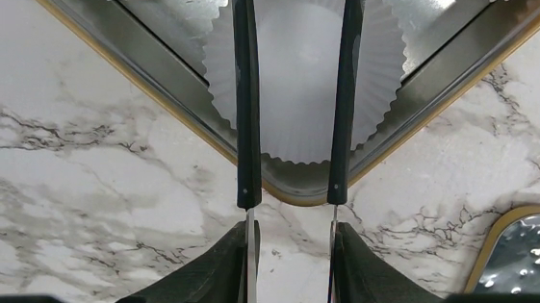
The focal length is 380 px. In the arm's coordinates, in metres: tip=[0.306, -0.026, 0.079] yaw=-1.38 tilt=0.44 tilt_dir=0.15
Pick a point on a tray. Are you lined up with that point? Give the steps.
Tray: pixel (150, 34)
Where the gripper would land: (296, 166)
Offset right in the picture ≈ -0.065 m
Offset up in the picture ≈ 0.069 m
Picture right, in the arm's axes = (cos(yaw), sin(yaw)) = (cos(-1.38), sin(-1.38)) = (0.190, -0.982)
Picture up, in the arm's axes = (-sin(yaw), cos(yaw)) = (0.982, 0.190)
Move = offset right * picture right + offset up * picture up = -0.065 * (0.190, -0.982) + 0.069 * (0.982, 0.190) = (0.055, 0.077) m
New position = tip + move = (0.306, -0.026) + (0.055, 0.077) = (0.361, 0.051) m
Distance to move = sqrt(0.055^2 + 0.077^2) = 0.095 m
Lined up (within 0.02 m)? 0.095 >= 0.02, so no
